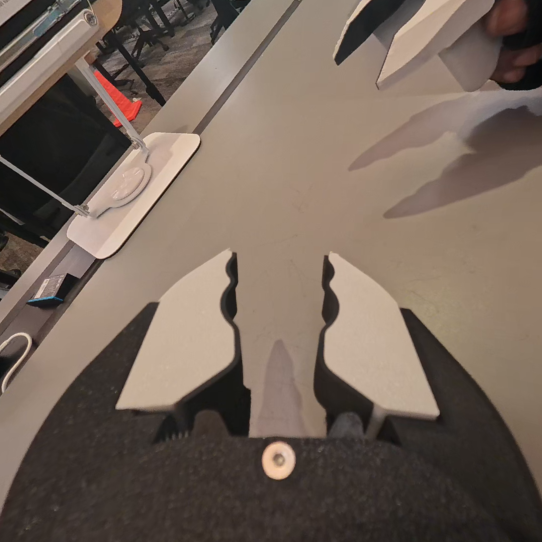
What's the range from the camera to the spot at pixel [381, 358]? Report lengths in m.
Roughly 0.073 m.
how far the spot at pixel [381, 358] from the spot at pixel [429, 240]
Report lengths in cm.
Roughly 15.0 cm.
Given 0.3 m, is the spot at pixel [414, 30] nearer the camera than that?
Yes.
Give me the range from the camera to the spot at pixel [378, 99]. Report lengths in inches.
Roughly 11.2 in.
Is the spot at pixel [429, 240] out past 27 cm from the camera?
No.
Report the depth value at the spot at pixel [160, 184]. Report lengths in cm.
Roughly 38.5 cm.
